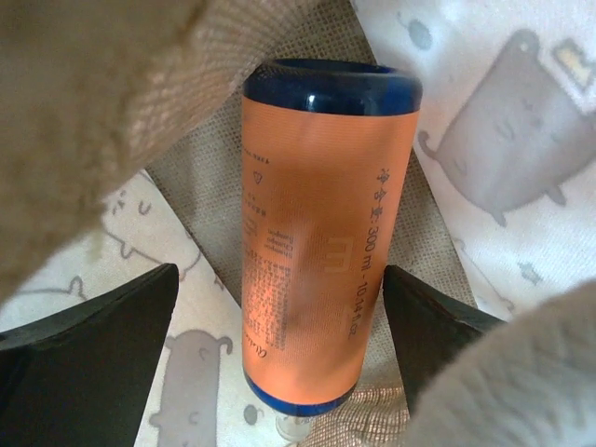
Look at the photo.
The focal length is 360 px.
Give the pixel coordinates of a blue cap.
column 332, row 91
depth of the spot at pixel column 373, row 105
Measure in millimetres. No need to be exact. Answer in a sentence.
It's roughly 98 mm from the lens.
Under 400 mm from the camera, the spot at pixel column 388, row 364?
yes
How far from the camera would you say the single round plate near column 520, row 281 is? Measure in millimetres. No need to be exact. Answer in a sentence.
I can't tell, because I don't see any single round plate.
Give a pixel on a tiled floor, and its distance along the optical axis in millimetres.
There isn't a tiled floor in this view.
